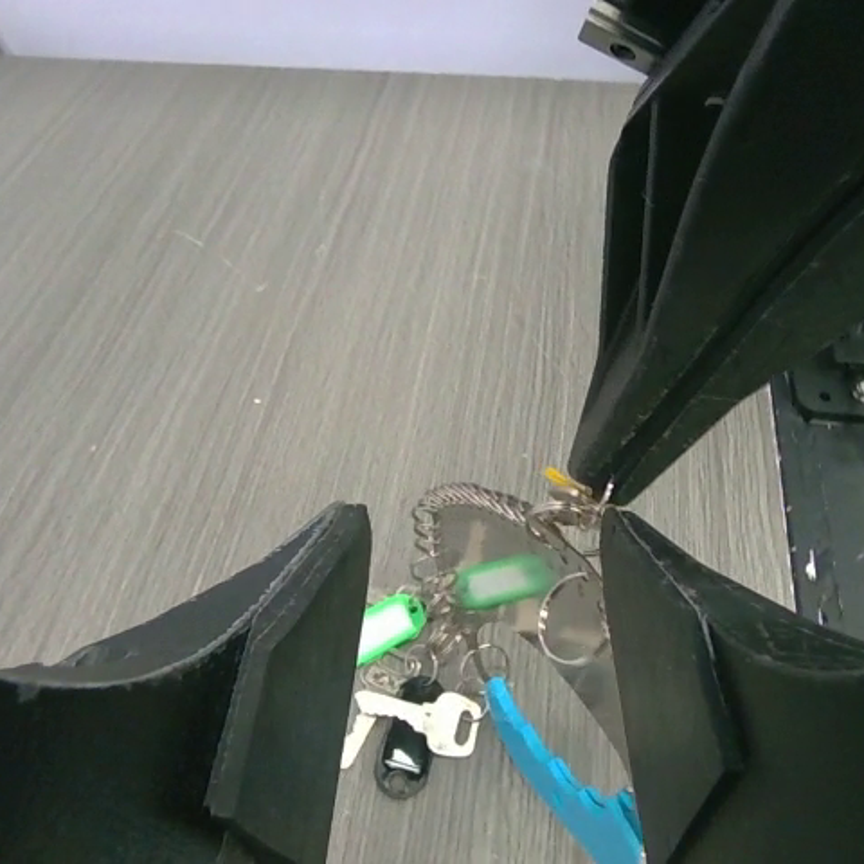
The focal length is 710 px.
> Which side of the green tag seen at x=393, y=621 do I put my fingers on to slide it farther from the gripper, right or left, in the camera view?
right
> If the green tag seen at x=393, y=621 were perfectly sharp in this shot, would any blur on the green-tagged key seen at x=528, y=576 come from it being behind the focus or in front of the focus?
in front of the focus
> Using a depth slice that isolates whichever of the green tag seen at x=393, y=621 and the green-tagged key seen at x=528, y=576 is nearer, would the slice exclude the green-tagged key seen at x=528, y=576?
no
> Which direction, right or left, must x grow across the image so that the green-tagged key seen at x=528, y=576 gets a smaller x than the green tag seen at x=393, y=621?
left
